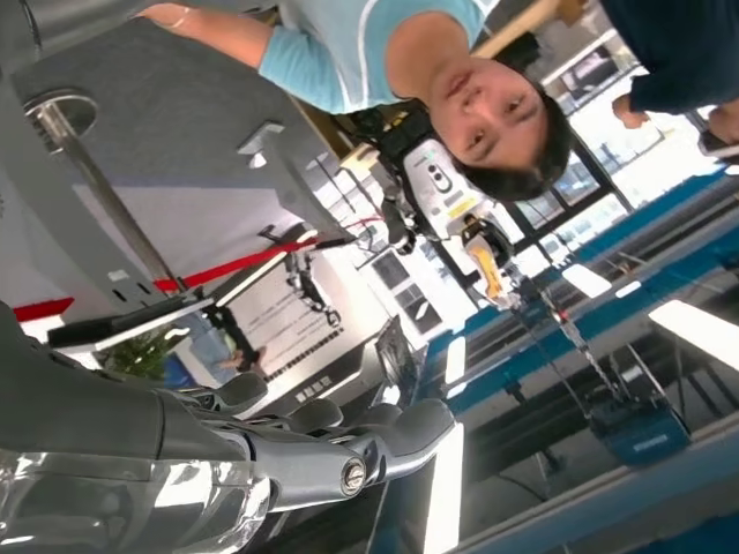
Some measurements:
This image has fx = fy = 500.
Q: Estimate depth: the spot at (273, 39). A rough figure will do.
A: roughly 784 millimeters
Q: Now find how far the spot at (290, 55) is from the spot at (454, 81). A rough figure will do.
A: roughly 266 millimeters
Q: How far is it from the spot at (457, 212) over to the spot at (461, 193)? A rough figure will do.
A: roughly 82 millimeters
